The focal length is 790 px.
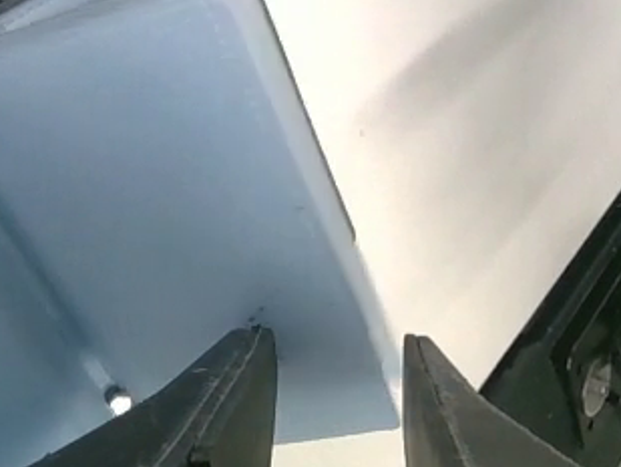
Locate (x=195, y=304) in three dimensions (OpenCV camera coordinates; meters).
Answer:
(-0.023, 0.014, 0.155)

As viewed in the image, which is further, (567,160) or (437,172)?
(567,160)

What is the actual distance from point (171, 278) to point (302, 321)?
26 mm

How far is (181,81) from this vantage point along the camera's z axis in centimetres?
12.9

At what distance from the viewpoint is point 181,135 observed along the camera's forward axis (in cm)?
13.5

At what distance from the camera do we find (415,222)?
0.256m

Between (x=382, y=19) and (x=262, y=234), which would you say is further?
(x=382, y=19)

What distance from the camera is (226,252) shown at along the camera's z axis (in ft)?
0.483

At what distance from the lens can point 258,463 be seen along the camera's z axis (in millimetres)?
130

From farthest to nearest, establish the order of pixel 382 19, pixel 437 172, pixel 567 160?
pixel 567 160, pixel 437 172, pixel 382 19

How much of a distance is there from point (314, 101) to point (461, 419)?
0.134 meters

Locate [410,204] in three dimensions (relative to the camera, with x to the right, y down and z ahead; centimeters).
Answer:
(3.2, -1.0, 25.3)

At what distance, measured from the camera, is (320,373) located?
161mm

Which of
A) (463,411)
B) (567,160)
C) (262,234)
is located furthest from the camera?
(567,160)

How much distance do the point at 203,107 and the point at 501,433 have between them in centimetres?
7.3

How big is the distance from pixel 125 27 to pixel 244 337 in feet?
0.177

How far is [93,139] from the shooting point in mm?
138

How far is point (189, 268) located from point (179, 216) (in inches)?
0.46

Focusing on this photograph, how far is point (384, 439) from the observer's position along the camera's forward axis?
26.4 cm

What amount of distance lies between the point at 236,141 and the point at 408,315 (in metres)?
0.142

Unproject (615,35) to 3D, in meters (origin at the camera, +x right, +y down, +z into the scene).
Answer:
(0.137, -0.090, 0.347)

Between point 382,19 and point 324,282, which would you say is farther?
point 382,19

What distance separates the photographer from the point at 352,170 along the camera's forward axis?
0.751ft
